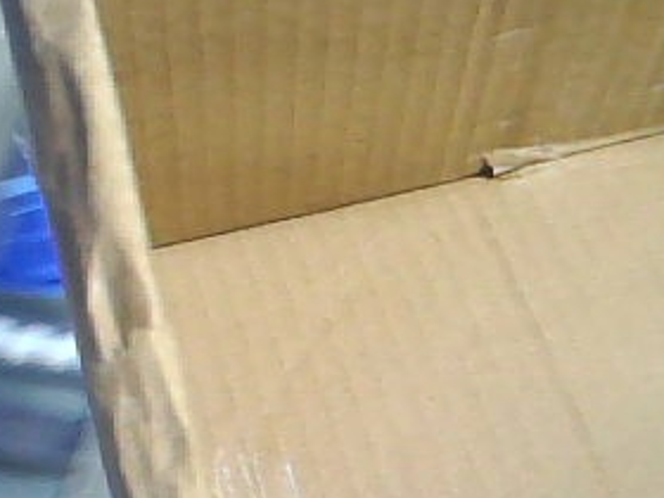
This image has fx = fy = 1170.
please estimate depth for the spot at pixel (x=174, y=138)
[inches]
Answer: The camera is 11.9in from the spot at pixel (x=174, y=138).
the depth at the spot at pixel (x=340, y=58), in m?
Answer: Around 0.296m.
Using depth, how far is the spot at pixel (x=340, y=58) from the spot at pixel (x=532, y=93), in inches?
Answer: I get 2.6in.
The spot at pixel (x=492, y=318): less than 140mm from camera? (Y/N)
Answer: N
